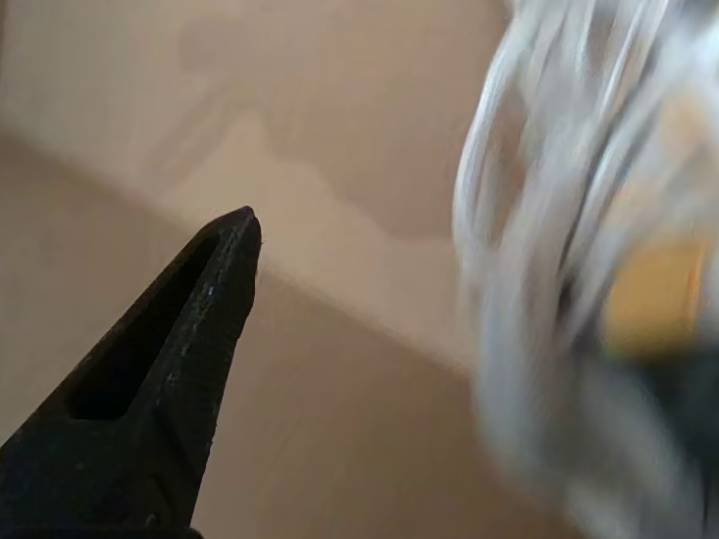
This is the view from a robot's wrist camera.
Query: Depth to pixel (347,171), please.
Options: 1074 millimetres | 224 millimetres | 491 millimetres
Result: 224 millimetres
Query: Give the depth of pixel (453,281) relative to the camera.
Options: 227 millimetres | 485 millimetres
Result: 227 millimetres
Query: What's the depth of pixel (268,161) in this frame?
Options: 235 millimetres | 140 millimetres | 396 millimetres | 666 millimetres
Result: 235 millimetres
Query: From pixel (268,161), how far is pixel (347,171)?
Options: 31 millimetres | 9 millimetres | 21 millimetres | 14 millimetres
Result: 31 millimetres
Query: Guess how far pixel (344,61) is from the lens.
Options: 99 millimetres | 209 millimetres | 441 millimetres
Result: 209 millimetres
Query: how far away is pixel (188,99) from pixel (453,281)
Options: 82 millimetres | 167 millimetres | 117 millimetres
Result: 117 millimetres
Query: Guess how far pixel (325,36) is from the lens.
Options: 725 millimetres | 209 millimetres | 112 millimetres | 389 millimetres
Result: 209 millimetres
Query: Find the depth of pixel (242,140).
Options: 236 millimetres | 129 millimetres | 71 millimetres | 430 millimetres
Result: 236 millimetres
